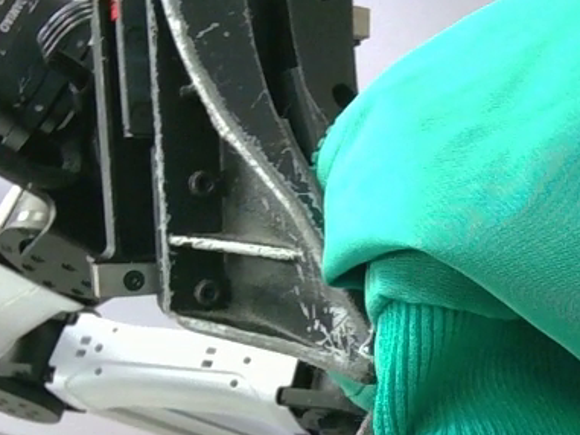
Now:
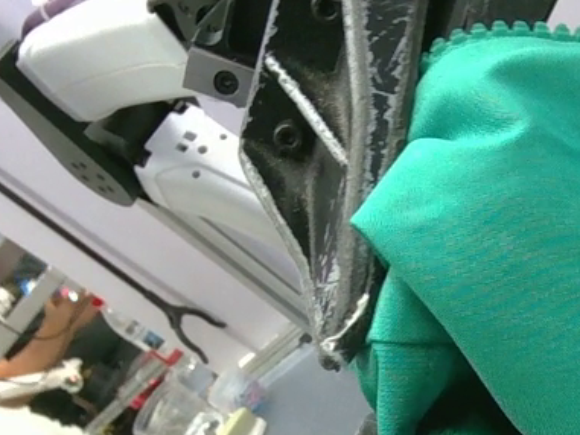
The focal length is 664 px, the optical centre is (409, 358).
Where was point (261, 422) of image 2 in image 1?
out of view
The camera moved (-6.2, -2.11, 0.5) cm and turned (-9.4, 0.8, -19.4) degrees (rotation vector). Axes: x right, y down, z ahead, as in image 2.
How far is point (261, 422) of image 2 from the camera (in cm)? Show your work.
In image 1: out of view, so can't triangulate
Depth by eye ≈ 79.6 cm
